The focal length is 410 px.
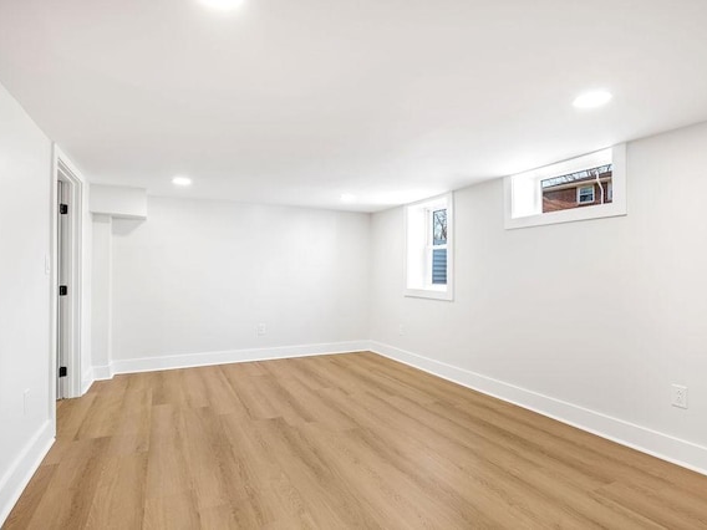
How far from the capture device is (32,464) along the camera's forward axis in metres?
2.52

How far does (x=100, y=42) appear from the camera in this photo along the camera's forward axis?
5.62 feet

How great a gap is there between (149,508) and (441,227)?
4381 mm

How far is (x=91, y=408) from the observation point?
144 inches

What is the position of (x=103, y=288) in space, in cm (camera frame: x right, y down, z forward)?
(-277, 26, 463)

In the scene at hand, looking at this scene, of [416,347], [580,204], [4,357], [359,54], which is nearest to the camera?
[359,54]

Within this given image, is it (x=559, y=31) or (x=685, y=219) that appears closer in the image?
(x=559, y=31)

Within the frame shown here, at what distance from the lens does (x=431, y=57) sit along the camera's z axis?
181cm

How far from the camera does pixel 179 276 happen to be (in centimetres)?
526

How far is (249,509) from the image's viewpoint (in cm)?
211

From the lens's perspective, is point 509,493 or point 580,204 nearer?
point 509,493

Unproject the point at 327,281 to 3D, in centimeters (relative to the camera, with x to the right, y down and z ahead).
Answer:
(-38, 25, 616)

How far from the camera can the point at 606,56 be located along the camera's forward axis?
178 centimetres

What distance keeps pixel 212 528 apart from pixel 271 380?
2683 millimetres

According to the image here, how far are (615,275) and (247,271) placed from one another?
428 cm

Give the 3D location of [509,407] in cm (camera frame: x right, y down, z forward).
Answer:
(140, 128, 368)

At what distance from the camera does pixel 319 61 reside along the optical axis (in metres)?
1.85

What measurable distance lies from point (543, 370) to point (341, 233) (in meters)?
3.56

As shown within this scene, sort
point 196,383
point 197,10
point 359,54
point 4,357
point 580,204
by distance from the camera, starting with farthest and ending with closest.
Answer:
point 196,383 → point 580,204 → point 4,357 → point 359,54 → point 197,10

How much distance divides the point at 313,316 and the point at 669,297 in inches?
171

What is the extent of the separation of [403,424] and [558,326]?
59.7 inches

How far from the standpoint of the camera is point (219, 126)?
2.70 metres
